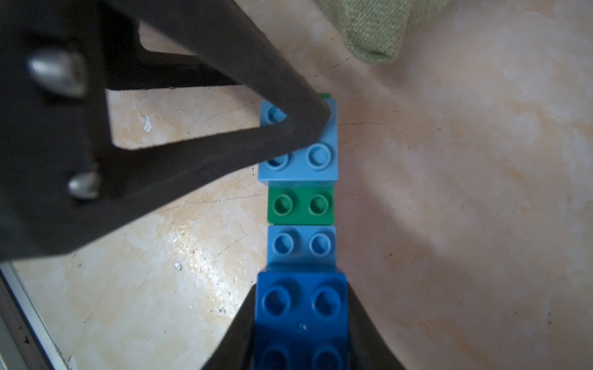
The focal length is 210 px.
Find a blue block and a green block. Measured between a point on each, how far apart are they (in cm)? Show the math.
Blue block: at (301, 301), depth: about 7.7 cm
Green block: at (297, 206), depth: about 9.9 cm
Offset in the image plane: about 3.1 cm
Depth offset = 9.9 - 7.7 = 2.2 cm
Straight-line distance = sqrt(offset in the image plane^2 + depth offset^2) = sqrt(3.1^2 + 2.2^2) = 3.8 cm
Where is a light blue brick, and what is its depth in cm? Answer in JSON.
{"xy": [297, 244], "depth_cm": 9.5}
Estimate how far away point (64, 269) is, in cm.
17.6
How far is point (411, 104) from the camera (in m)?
0.189
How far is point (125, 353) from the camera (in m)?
0.161
